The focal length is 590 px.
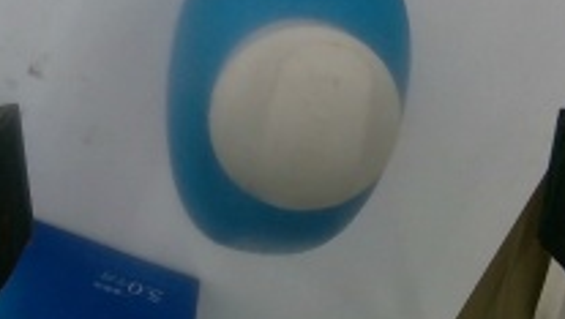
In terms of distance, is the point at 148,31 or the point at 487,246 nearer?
the point at 148,31

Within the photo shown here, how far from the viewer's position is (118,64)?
0.279 metres

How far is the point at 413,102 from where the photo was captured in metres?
0.301

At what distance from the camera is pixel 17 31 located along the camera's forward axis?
10.59 inches

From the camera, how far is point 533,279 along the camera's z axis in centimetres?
43.9

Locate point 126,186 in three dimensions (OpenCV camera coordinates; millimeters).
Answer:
(-80, 14, 301)

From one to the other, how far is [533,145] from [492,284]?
0.168 meters

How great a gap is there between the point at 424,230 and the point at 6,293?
0.677 feet

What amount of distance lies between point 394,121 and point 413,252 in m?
0.240

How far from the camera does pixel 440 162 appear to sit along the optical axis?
1.026ft

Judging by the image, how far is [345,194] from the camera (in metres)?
0.105

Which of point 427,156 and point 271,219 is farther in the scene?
point 427,156

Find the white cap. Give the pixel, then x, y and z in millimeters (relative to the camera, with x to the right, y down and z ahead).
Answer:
(301, 118), at (3, -6, 93)

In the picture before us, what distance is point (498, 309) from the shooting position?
0.458 meters

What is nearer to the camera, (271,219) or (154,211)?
(271,219)

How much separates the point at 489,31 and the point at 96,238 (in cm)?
22.3

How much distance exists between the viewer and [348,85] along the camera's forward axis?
91 mm

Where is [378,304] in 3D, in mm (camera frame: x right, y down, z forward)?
(51, 77, 338)
